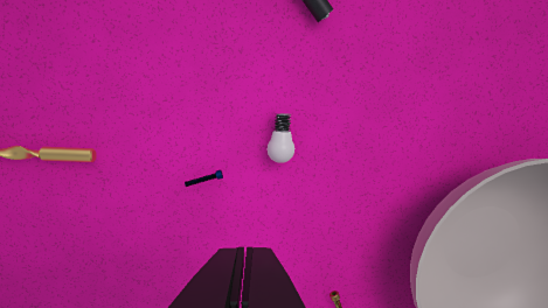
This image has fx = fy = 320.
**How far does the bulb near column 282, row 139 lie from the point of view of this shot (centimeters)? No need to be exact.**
Roughly 25 cm from the viewpoint.

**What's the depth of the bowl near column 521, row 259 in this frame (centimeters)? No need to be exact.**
That's 32 cm.

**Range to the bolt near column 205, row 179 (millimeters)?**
262 mm or so.

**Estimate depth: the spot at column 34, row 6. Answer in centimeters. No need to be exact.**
The spot at column 34, row 6 sits about 23 cm away.

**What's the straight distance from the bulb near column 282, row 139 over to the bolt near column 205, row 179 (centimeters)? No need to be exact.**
Straight line: 7 cm.

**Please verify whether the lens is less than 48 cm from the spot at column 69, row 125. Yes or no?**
Yes

